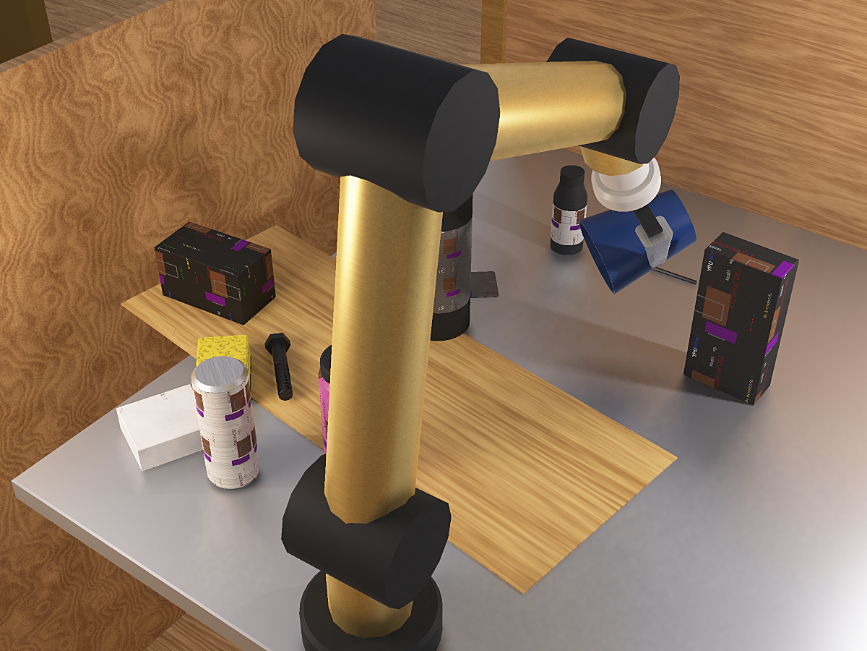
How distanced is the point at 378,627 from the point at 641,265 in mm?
506

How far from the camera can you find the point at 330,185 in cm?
188.7

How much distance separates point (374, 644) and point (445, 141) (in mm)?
453

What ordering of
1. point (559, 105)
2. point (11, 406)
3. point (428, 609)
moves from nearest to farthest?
point (559, 105) → point (428, 609) → point (11, 406)

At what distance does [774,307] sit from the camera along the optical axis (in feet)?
3.847

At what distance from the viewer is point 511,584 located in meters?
1.056

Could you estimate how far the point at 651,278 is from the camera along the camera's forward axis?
1442 mm

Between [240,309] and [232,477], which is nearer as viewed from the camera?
[232,477]

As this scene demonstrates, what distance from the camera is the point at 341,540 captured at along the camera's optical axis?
2.939 ft

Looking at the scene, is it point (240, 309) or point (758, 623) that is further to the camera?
point (240, 309)

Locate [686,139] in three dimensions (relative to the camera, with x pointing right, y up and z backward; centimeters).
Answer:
(34.3, 25.2, -156.9)

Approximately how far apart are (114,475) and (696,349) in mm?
629

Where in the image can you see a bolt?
(280, 363)

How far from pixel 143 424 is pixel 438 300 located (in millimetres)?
350

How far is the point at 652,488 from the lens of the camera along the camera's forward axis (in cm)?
115.4

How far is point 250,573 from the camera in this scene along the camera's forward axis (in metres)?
1.068

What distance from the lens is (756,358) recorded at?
1.218 metres

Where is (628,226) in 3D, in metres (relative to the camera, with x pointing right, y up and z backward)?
(0.209, 0.107, -1.241)
